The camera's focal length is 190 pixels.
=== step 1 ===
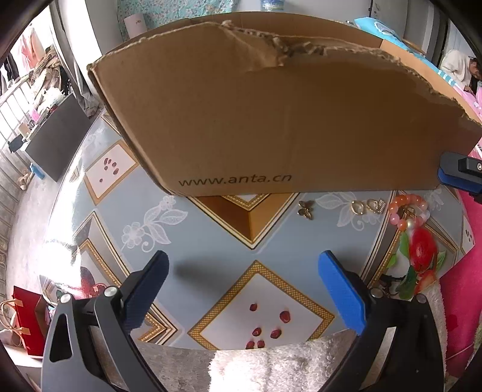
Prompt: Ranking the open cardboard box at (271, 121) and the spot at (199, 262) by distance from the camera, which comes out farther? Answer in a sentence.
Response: The spot at (199, 262) is the more distant one.

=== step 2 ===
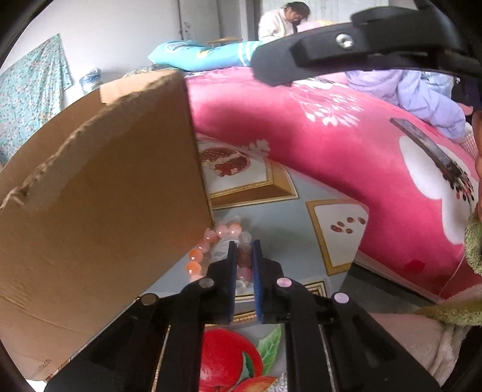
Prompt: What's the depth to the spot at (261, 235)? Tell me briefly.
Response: About 143 mm.

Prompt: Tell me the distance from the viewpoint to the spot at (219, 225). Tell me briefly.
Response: 146 mm, roughly.

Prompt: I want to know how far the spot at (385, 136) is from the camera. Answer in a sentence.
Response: It's about 188 mm away.

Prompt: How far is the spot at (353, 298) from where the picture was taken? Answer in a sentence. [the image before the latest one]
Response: The camera is 62 mm from the spot at (353, 298).

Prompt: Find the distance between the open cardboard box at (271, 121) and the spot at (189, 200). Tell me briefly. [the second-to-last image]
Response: Roughly 92 mm.

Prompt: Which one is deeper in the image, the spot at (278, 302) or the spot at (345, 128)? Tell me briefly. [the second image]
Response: Farther: the spot at (345, 128)

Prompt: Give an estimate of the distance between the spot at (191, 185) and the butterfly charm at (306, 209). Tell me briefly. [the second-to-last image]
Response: About 87 mm.

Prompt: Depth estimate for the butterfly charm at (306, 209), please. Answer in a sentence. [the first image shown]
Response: That's 134 mm.

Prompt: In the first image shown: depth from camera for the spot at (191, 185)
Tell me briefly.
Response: About 131 mm.

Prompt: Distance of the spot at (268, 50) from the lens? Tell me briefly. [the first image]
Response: Roughly 49 mm from the viewpoint.

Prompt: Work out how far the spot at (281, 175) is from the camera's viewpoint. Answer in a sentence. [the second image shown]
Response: I'd estimate 188 mm.

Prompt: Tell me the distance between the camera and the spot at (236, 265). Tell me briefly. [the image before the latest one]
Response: Close to 119 mm.

